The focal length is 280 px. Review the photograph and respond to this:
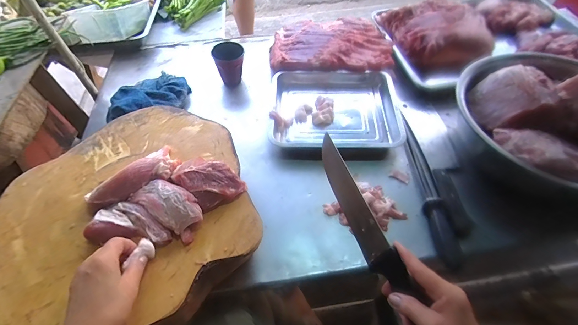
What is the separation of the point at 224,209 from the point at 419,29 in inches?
30.25

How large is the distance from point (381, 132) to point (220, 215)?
1.427ft

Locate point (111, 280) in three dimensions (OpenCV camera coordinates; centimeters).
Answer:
(-20.2, 13.4, 32.2)

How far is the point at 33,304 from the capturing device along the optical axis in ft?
1.204

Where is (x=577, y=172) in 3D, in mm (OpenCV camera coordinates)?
(514, 17, 505)

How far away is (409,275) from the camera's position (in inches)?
14.29

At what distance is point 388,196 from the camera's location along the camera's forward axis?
0.598m

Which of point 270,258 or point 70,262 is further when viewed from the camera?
point 270,258

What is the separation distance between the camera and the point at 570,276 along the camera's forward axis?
678 mm

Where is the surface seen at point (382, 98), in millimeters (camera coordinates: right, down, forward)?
(245, -168, 739)

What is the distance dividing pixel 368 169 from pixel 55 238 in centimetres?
56.7

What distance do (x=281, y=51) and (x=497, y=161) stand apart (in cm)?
57.3

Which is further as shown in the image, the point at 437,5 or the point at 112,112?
the point at 437,5

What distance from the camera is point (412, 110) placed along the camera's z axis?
74.3 cm

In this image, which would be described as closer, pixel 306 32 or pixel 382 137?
pixel 382 137

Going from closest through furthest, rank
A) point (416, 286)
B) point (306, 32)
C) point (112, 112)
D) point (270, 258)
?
point (416, 286) → point (270, 258) → point (112, 112) → point (306, 32)

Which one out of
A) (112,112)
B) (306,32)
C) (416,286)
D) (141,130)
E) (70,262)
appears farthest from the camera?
(306,32)

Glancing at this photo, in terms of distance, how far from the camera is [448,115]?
708mm

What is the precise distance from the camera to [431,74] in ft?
2.668

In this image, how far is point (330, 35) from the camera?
2.683 feet

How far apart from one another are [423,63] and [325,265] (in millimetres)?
648

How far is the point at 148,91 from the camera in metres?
0.675

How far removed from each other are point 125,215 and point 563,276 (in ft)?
3.174
